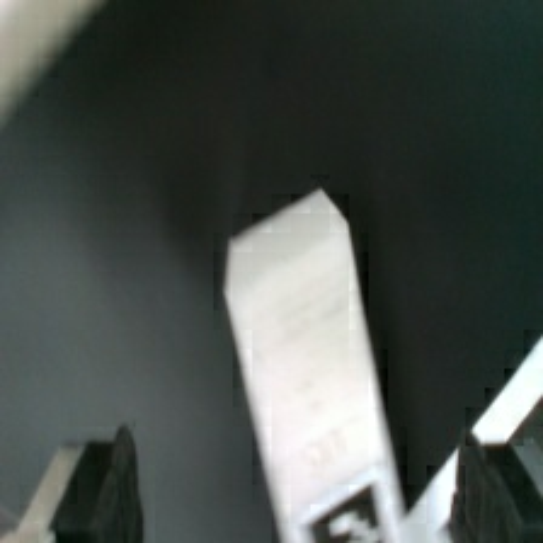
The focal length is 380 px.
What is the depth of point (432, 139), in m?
0.12
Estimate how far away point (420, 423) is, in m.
0.14
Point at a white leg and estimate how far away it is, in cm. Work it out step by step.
Position in the image: (311, 364)
Opposite edges: (245, 387), (374, 362)
Size in pixels = √((374 - 245)² + (387 - 362)²) = 131 px
Real size ≈ 3.3 cm
Depth = focal length · real size / size in pixels = 380 · 3.3 / 131 = 9.6 cm
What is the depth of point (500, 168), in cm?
12.4
